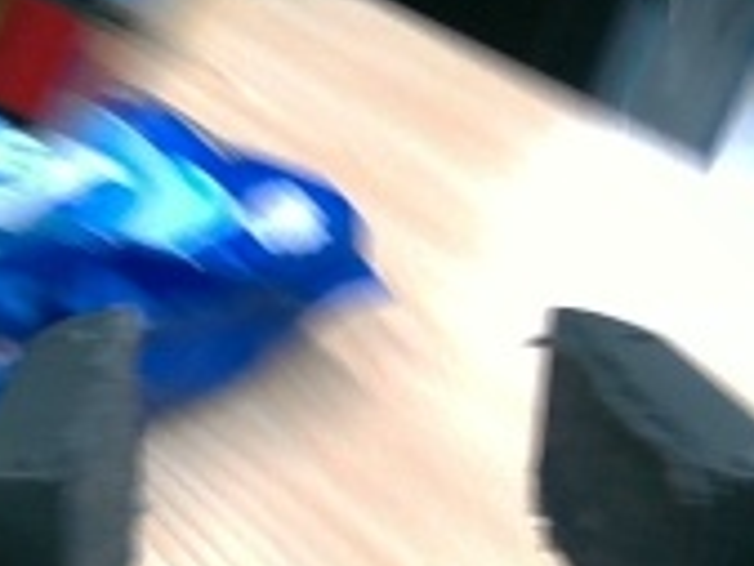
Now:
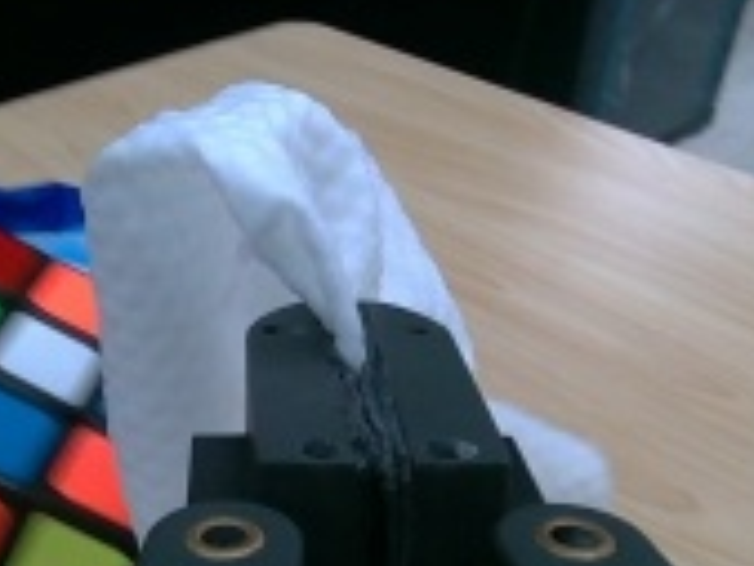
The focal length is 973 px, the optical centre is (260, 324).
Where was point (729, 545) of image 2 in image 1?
hidden
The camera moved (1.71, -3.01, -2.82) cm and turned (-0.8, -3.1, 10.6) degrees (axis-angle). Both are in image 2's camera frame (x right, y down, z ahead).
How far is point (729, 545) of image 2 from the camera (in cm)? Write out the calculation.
In image 1: hidden, so can't triangulate
Depth ≈ 29.3 cm
